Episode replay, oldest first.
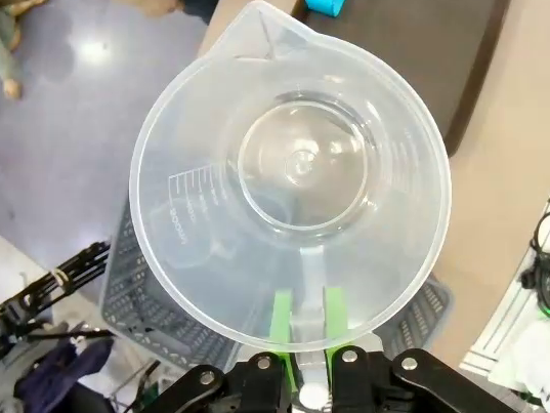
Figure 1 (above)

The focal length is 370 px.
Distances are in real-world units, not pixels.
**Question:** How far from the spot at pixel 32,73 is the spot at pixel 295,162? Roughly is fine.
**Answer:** Somewhere around 2.2 metres.

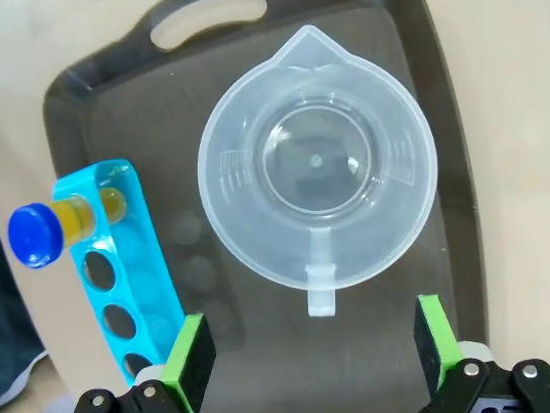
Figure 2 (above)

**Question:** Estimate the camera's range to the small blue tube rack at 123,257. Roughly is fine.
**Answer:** Estimated at 0.2 metres.

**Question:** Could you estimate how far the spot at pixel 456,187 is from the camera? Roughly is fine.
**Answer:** I'd say 0.2 metres.

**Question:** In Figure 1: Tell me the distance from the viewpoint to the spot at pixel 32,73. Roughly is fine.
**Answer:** That's 1.7 metres.

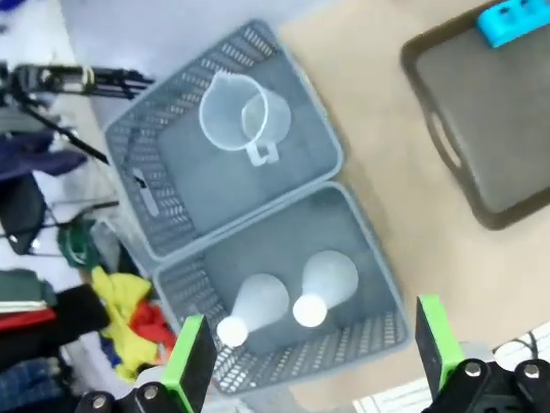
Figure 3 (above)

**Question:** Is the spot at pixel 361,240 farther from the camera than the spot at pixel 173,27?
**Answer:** No.

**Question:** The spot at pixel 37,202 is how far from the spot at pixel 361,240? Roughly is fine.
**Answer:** It comes to 1.5 metres.

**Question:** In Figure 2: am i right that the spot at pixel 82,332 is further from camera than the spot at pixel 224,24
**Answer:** Yes.

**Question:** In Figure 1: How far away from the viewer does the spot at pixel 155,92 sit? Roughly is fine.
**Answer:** It's about 1.5 metres away.

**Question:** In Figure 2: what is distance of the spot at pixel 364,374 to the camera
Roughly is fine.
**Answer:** 0.3 metres from the camera.

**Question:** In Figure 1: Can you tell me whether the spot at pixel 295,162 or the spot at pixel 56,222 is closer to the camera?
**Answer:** That's the spot at pixel 295,162.

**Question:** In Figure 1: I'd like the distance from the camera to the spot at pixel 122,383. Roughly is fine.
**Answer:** About 1.7 metres from the camera.

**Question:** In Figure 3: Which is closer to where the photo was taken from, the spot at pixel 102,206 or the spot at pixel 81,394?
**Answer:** Closer: the spot at pixel 102,206

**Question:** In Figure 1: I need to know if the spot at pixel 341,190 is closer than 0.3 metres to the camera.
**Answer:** Yes.

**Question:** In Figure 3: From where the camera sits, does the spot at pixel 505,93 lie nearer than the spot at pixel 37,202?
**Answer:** Yes.

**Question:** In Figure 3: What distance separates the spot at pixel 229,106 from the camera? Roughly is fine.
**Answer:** I'd say 0.5 metres.

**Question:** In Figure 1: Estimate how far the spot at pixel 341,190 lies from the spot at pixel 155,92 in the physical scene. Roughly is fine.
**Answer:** approx 1.6 metres

